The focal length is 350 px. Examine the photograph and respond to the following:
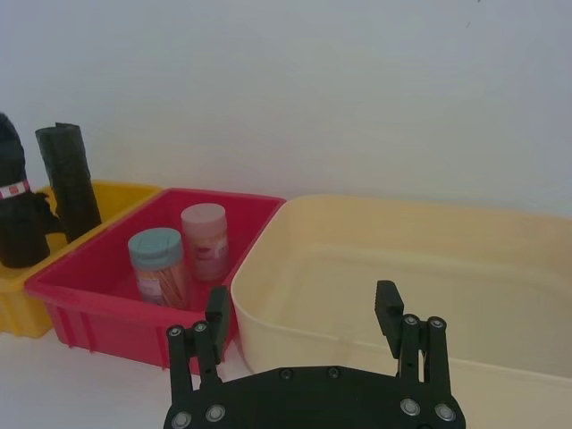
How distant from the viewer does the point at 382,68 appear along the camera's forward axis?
1.477 feet

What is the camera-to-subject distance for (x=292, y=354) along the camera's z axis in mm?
246

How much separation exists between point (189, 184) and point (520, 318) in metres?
0.485

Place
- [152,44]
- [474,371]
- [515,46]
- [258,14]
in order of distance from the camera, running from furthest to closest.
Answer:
[152,44], [258,14], [515,46], [474,371]

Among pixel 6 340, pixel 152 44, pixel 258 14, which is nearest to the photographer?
pixel 6 340

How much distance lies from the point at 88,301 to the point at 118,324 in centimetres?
3.1

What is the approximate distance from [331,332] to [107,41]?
0.514 metres

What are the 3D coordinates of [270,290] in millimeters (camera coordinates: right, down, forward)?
(-18, 84, 391)

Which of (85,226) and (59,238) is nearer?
(85,226)

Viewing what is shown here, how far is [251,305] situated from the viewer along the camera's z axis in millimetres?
339

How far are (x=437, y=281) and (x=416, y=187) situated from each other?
0.473 feet

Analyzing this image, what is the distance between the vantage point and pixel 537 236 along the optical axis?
410 millimetres

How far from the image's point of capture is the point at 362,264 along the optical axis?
45.1 centimetres

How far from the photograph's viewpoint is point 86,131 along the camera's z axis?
0.590 m

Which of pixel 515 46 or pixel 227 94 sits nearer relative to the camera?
pixel 515 46

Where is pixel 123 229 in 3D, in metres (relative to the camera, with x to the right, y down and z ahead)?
(-0.191, 0.018, 0.412)

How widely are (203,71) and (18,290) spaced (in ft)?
1.166

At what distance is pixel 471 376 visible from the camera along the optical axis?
0.705ft

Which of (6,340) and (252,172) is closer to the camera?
(6,340)

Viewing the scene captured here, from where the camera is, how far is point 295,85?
19.02 inches

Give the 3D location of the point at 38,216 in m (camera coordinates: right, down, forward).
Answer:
(-0.269, 0.003, 0.380)

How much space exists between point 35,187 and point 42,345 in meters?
0.459

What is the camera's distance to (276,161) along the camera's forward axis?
1.752 feet
